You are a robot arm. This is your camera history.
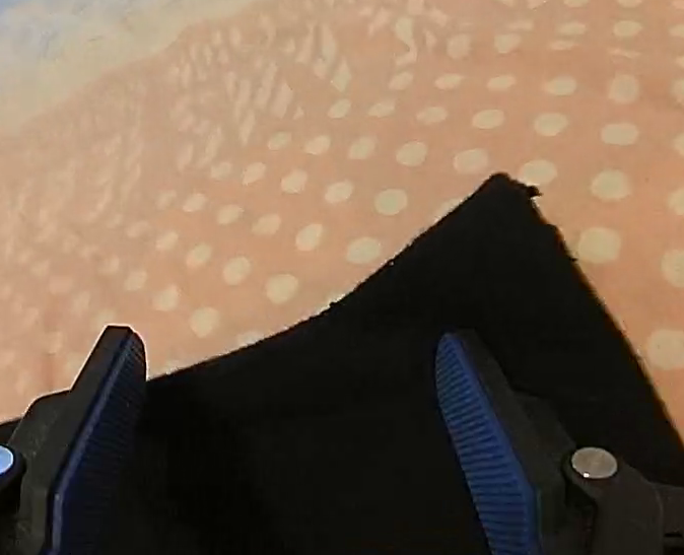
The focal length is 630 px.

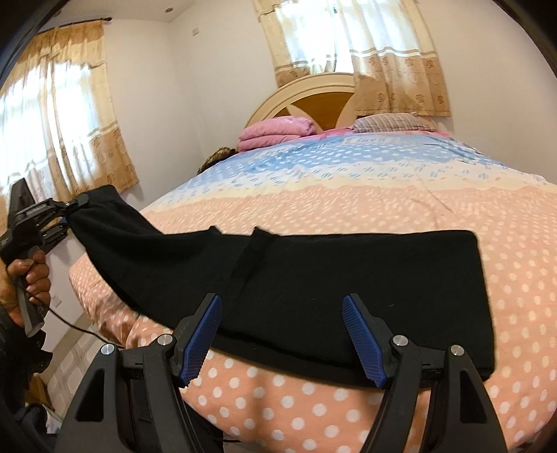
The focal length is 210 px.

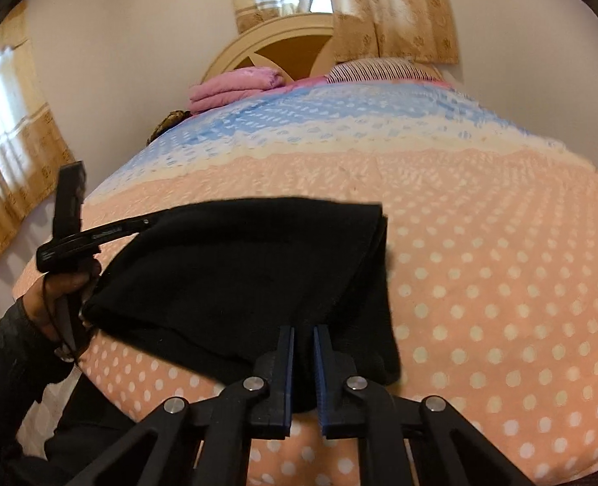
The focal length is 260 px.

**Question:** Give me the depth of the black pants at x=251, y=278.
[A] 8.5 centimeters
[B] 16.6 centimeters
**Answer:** B

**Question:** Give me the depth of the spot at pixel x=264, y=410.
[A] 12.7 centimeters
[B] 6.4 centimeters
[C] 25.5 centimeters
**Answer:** B

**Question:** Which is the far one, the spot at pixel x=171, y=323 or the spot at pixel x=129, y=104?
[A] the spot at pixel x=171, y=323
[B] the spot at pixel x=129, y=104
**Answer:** B

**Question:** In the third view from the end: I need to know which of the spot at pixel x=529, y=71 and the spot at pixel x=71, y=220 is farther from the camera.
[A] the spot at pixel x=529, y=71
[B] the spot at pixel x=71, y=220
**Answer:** B

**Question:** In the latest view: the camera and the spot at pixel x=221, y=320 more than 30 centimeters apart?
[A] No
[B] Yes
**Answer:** A

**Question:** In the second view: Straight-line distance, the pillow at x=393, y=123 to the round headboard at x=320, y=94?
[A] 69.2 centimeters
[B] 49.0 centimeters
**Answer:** A

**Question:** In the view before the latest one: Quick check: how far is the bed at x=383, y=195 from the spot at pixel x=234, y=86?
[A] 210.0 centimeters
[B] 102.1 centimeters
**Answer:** A

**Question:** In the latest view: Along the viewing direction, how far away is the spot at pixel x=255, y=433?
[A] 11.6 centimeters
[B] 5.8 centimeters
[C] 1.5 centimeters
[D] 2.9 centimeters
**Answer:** B

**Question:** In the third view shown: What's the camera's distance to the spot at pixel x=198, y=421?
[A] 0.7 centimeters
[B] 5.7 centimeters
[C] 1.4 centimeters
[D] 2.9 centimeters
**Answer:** B

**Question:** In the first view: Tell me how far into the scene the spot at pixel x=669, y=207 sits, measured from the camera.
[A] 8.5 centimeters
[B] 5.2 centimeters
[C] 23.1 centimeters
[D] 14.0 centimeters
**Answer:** D

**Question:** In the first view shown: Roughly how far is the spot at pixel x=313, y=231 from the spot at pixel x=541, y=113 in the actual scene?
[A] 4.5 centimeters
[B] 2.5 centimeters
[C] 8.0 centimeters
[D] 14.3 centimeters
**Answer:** C

